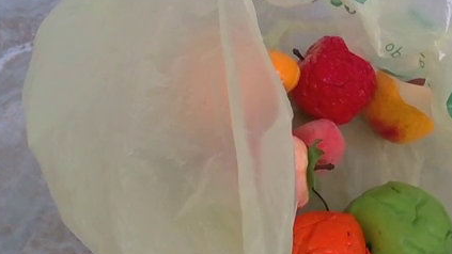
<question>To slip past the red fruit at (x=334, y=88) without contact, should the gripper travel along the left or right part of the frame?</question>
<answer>left</answer>
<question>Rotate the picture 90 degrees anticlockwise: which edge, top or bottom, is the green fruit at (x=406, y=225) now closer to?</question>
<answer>top</answer>
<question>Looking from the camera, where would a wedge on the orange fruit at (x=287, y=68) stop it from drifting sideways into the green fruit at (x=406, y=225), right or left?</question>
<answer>right</answer>
